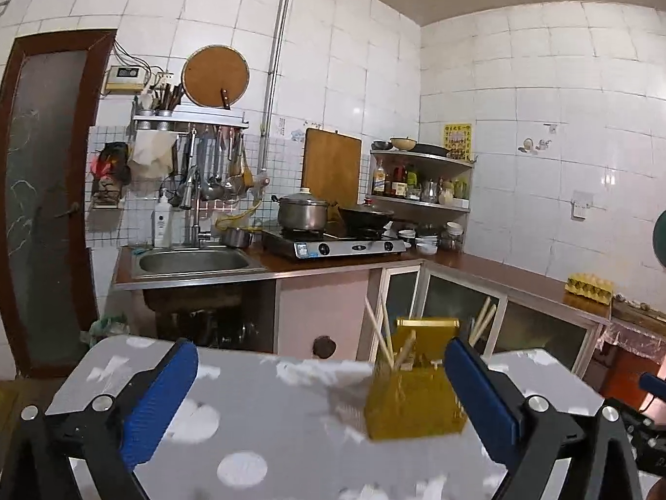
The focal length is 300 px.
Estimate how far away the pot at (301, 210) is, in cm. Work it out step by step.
Real span ≈ 22.8 cm
Opposite edges: (279, 207), (326, 210)
Apparent span = sqrt((326 - 279)^2 + (210 - 207)^2) = 47 px
Distance from the camera = focal length * real span / apparent span = 300 * 22.8 / 47 = 145.5 cm
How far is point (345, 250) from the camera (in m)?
1.41
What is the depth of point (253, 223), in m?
1.65
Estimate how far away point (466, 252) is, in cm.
200.2
